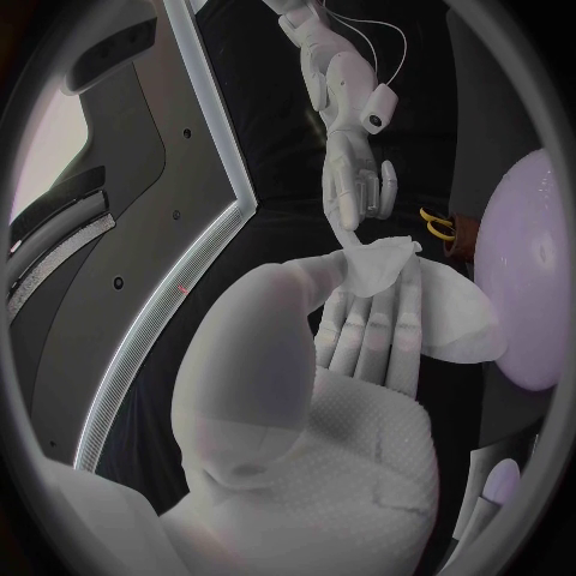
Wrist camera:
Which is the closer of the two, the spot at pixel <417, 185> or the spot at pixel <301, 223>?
The spot at pixel <417, 185>.
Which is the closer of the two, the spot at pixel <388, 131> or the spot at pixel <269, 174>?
The spot at pixel <388, 131>.
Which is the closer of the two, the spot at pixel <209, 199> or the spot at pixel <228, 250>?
The spot at pixel <209, 199>.
